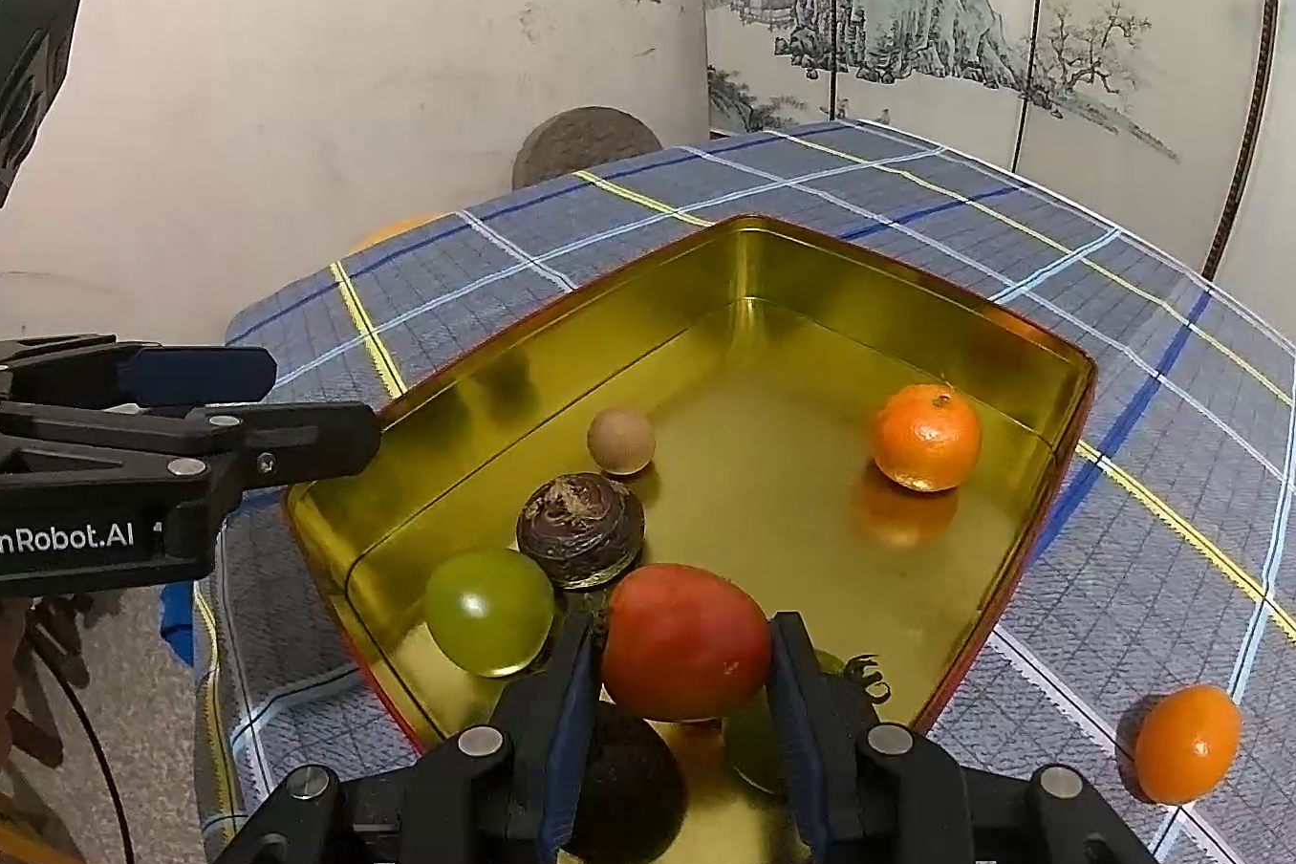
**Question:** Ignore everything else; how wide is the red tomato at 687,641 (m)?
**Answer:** Approx. 0.030 m

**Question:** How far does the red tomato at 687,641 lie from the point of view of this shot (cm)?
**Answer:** Approx. 10.0 cm

